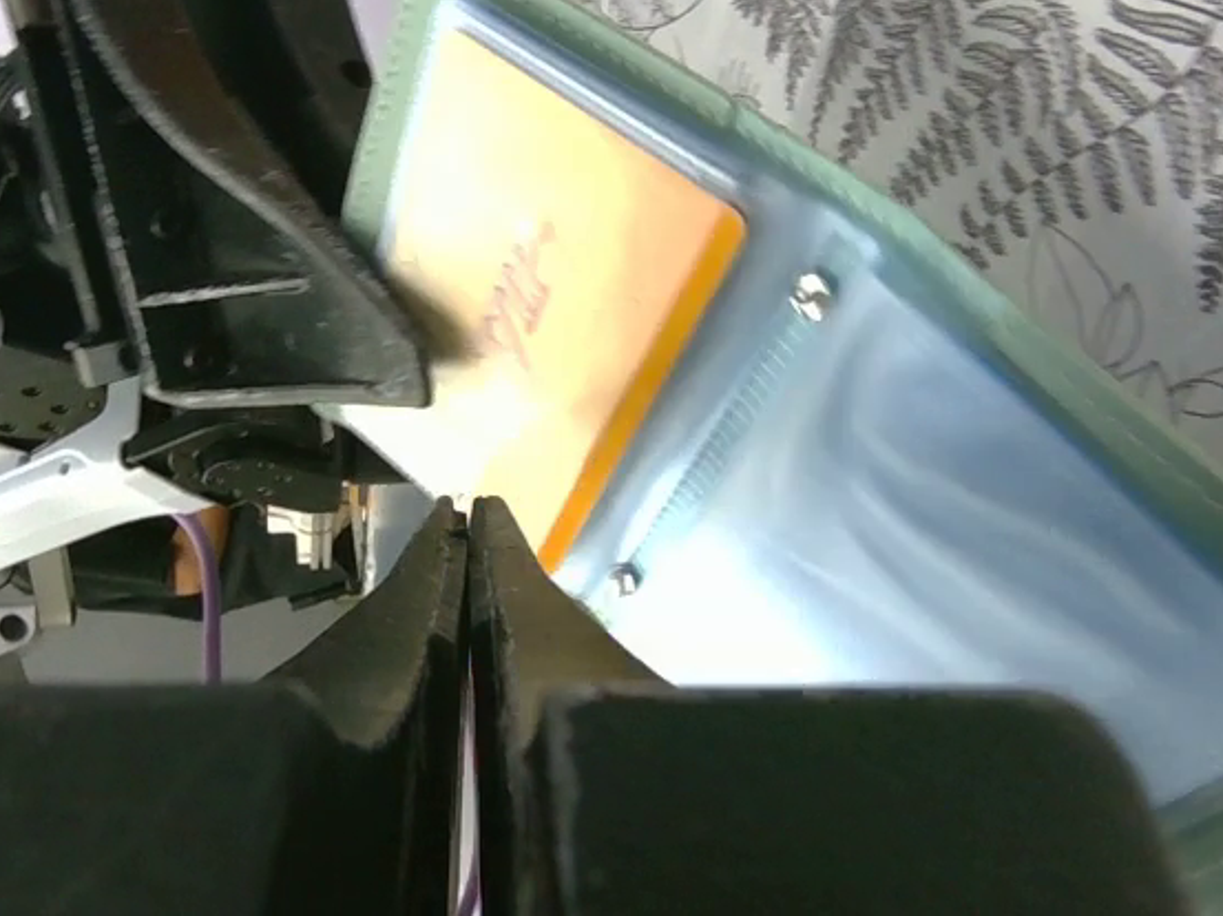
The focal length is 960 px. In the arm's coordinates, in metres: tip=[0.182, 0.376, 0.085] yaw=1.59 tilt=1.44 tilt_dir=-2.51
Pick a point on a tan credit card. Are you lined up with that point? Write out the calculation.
Tan credit card: at (560, 251)
Where the gripper would land if lowered straight down: (620, 510)
Offset right in the picture ≈ 0.012 m, after correcting for the viewing angle (in raw pixels, the point is left of the landing spot)
Offset up in the picture ≈ 0.040 m
Picture right, in the arm's axes = (cos(yaw), sin(yaw)) = (cos(1.59), sin(1.59)) = (-0.019, 1.000)
Picture up, in the arm's axes = (-sin(yaw), cos(yaw)) = (-1.000, -0.019)
Move = offset right × picture right + offset up × picture up = 0.012 × (-0.019, 1.000) + 0.040 × (-1.000, -0.019) = (-0.040, 0.011) m
Target = tip + move = (0.182, 0.376) + (-0.040, 0.011) = (0.142, 0.387) m
Distance to move = √((-0.040)² + 0.011²) = 0.041 m
Lined up (within 0.02 m)? 0.041 ≥ 0.02, so no
